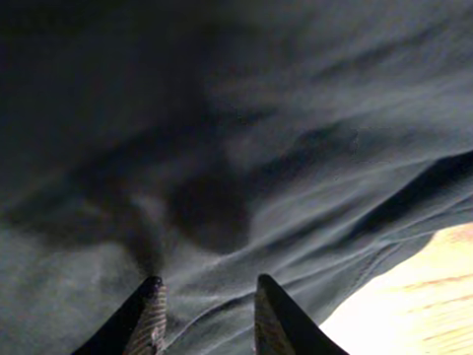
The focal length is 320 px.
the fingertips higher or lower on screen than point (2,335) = higher
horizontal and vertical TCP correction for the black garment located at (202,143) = right by 0.1 centimetres, then up by 3.9 centimetres
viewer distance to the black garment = 9.7 centimetres
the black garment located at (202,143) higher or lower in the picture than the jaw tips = higher
